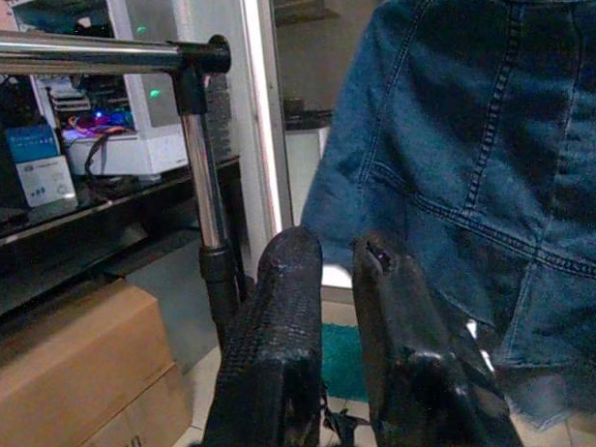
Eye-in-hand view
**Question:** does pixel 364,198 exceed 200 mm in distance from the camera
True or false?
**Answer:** true

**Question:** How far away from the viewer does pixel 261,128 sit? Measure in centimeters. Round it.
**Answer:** 149 cm

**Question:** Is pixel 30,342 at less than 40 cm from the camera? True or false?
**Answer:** false

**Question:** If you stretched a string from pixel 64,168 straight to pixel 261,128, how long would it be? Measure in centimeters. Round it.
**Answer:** 76 cm

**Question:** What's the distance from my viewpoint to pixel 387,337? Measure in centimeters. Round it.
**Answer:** 6 cm

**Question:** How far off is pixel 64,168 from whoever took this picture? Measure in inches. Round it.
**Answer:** 35 in

